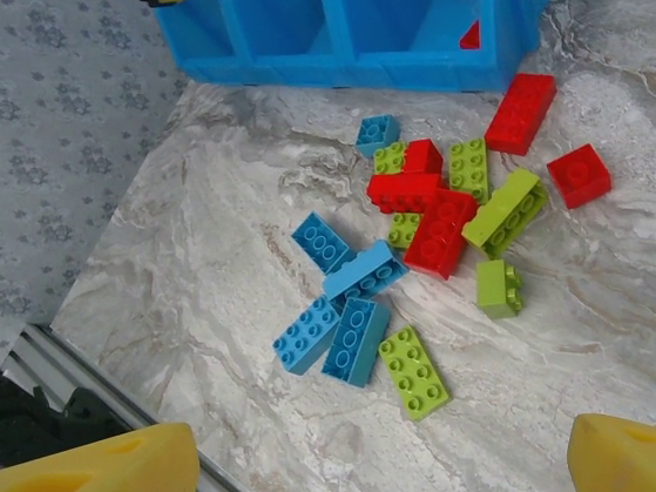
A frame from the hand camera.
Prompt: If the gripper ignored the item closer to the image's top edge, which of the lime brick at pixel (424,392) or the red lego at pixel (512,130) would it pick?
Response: the lime brick

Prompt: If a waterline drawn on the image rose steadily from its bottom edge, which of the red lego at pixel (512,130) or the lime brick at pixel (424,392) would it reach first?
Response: the lime brick

